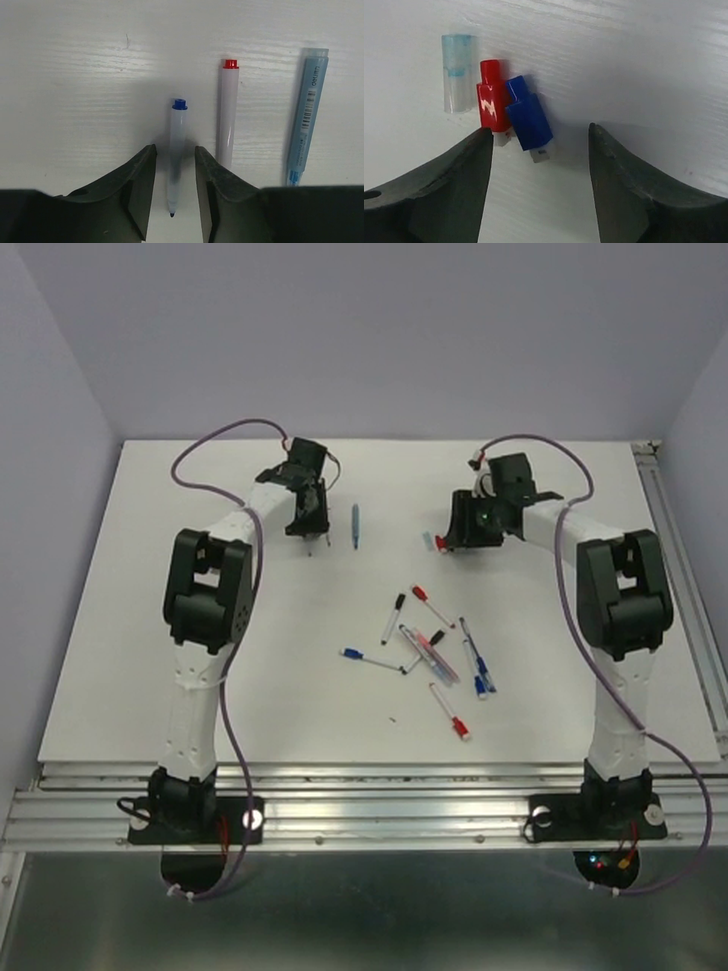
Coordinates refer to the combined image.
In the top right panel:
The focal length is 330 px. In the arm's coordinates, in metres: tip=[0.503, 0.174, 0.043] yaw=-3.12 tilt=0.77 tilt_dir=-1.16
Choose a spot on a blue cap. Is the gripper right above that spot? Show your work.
Blue cap: at (528, 120)
Going straight down, the gripper lands at: (539, 132)
Error right in the image ≈ -0.005 m
Error up in the image ≈ 0.006 m
Image right, in the arm's axes = (cos(yaw), sin(yaw)) = (cos(-3.12), sin(-3.12)) = (-1.000, -0.022)
Image up, in the arm's axes = (-sin(yaw), cos(yaw)) = (0.022, -1.000)
Move = error right × image right + error up × image up = -0.005 × (-1.000, -0.022) + 0.006 × (0.022, -1.000) = (0.005, -0.006) m
Goal = tip + move = (0.503, 0.174) + (0.005, -0.006) = (0.508, 0.168) m
Length of the move = √(0.005² + (-0.006)²) = 0.008 m
Lined up (within 0.02 m)? 0.008 < 0.02, so yes
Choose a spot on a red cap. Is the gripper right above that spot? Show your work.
Red cap: at (494, 103)
Going straight down, the gripper lands at: (539, 132)
Error right in the image ≈ -0.022 m
Error up in the image ≈ 0.012 m
Image right, in the arm's axes = (cos(yaw), sin(yaw)) = (cos(-3.12), sin(-3.12)) = (-1.000, -0.022)
Image up, in the arm's axes = (-sin(yaw), cos(yaw)) = (0.022, -1.000)
Move = error right × image right + error up × image up = -0.022 × (-1.000, -0.022) + 0.012 × (0.022, -1.000) = (0.022, -0.012) m
Goal = tip + move = (0.503, 0.174) + (0.022, -0.012) = (0.525, 0.162) m
Length of the move = √(0.022² + (-0.012)²) = 0.025 m
Lined up (within 0.02 m)? 0.025 ≥ 0.02, so no
